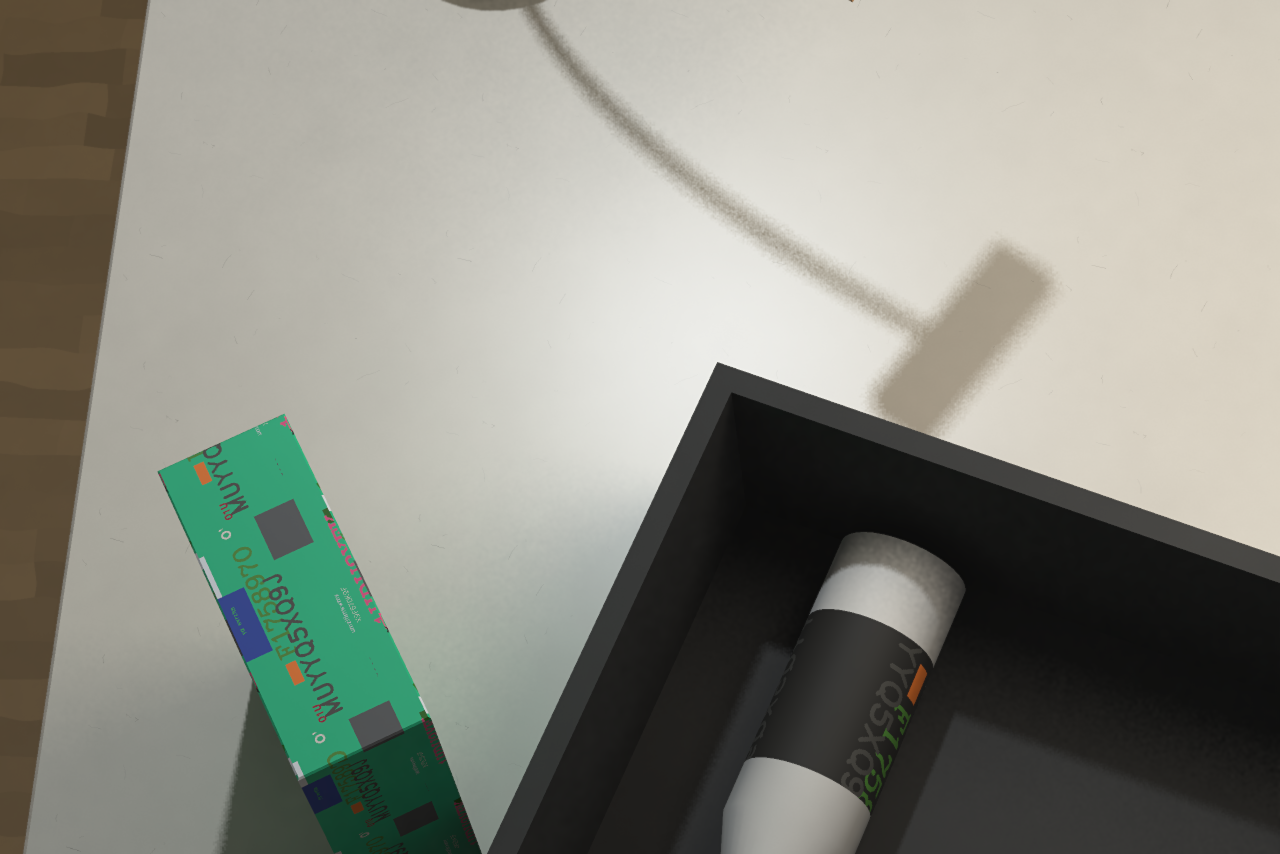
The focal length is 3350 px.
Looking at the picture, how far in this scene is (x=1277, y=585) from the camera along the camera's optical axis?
1.402 m

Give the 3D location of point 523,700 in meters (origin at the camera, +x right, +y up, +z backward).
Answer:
(-0.053, -0.125, -1.533)

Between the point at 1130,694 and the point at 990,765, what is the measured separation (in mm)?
72

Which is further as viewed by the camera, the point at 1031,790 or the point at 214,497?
the point at 1031,790

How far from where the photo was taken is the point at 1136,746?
1.495m

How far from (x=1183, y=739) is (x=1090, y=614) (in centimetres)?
6.9

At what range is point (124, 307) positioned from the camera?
1.642 m

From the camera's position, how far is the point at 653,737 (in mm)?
1516

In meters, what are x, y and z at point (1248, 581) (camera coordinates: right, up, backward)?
(0.256, -0.065, -1.410)

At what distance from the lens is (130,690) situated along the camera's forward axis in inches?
61.07

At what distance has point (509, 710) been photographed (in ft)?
5.023

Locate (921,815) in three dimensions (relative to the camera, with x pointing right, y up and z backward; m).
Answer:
(0.125, -0.173, -1.489)

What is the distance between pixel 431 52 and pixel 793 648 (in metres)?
0.377

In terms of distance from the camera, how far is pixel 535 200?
165.0cm

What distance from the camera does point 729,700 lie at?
59.89 inches

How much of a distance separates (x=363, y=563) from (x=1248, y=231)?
1.482ft

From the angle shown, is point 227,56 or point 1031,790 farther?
point 227,56

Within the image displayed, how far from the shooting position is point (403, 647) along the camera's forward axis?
61.00 inches

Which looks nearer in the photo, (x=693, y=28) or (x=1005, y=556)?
(x=1005, y=556)

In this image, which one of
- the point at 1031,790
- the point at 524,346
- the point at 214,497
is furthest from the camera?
the point at 524,346

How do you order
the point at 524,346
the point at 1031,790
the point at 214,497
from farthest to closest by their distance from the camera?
the point at 524,346
the point at 1031,790
the point at 214,497

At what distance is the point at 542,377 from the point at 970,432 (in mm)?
206

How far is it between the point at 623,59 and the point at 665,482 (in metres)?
0.318
